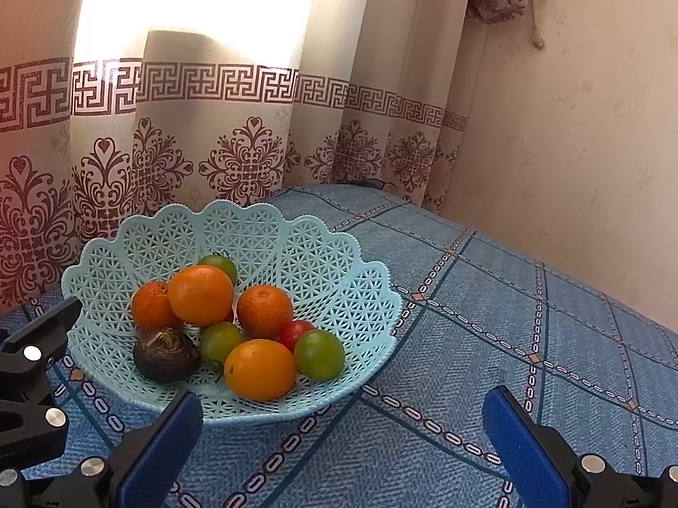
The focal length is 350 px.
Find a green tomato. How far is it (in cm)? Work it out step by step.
Position in the image: (318, 348)
Edges: (319, 329), (319, 380)
Size in the image = 380 - 329 = 51 px
Real size ≈ 2.9 cm
Distance from the camera = focal length · real size / size in the image = 350 · 2.9 / 51 = 19.9 cm
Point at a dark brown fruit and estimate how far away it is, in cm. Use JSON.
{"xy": [166, 356], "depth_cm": 17.9}
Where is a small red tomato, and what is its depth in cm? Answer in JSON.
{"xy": [293, 330], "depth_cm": 22.1}
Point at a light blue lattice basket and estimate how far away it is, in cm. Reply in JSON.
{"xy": [344, 294], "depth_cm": 26.5}
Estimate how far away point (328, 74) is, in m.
0.476
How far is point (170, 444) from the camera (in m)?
0.081
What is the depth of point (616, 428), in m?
0.223
